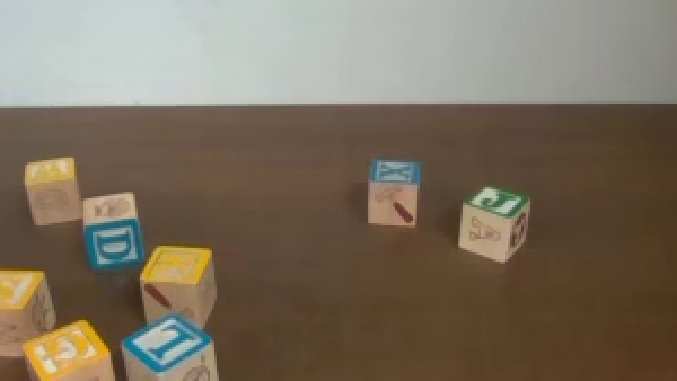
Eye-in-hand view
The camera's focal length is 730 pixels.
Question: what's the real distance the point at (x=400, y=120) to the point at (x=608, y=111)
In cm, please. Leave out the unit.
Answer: 17.7

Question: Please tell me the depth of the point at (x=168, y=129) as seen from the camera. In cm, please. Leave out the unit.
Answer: 59.0

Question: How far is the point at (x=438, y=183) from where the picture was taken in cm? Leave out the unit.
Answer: 51.6

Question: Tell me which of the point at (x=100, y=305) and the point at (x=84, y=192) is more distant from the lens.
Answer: point at (x=84, y=192)

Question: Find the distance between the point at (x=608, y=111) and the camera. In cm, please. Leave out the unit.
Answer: 62.5

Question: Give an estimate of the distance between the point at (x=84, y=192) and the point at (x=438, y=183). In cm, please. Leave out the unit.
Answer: 24.6

